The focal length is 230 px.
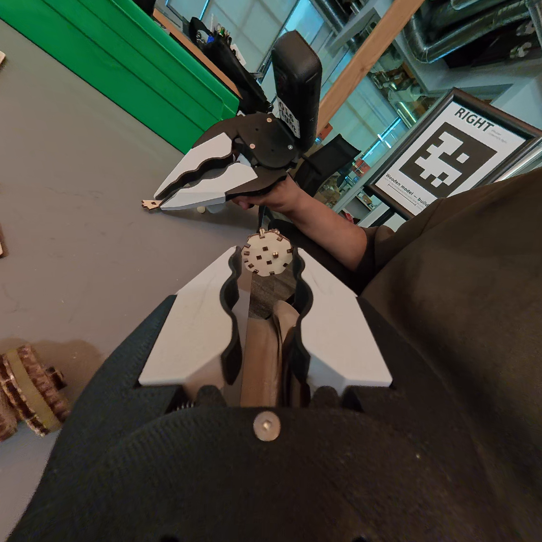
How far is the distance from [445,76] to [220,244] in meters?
4.619

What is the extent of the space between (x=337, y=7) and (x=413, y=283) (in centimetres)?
633.5

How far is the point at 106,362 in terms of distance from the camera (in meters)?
0.067

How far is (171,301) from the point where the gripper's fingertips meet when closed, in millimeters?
78

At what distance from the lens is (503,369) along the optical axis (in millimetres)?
158

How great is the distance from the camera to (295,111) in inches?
8.37

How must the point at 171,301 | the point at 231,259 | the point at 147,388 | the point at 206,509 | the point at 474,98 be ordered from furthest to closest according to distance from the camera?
the point at 474,98, the point at 231,259, the point at 171,301, the point at 147,388, the point at 206,509

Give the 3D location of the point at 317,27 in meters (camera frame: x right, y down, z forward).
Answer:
(1.014, -5.324, 4.966)

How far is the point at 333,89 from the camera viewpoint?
223.6 centimetres

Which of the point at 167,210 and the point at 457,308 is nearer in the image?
the point at 457,308

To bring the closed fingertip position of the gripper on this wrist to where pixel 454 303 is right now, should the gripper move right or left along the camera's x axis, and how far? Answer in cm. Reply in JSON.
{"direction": "right", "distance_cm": 16.8}

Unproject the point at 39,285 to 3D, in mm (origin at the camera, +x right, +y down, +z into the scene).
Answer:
(-127, 8, 125)

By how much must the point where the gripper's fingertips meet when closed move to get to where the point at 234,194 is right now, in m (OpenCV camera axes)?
(-0.037, -0.064, 0.078)

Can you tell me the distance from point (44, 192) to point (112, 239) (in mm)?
53

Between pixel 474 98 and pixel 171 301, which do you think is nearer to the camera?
pixel 171 301

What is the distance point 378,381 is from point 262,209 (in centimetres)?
58.0

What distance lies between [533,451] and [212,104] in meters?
0.455

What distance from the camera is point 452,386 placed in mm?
176

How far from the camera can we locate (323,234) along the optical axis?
1.276ft

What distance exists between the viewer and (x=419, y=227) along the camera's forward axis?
34.1 cm

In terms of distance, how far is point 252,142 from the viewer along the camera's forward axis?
0.244m

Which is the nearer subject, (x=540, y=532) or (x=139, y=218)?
(x=540, y=532)

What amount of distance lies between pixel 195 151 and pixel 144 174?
2.88 inches

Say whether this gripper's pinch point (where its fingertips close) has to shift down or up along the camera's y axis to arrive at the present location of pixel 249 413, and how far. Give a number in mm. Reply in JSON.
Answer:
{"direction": "down", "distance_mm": 47}

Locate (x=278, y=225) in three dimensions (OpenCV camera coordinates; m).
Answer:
(0.014, -0.081, 0.405)

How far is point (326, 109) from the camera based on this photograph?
231.9cm

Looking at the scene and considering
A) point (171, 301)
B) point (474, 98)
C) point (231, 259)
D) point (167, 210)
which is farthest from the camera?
point (474, 98)
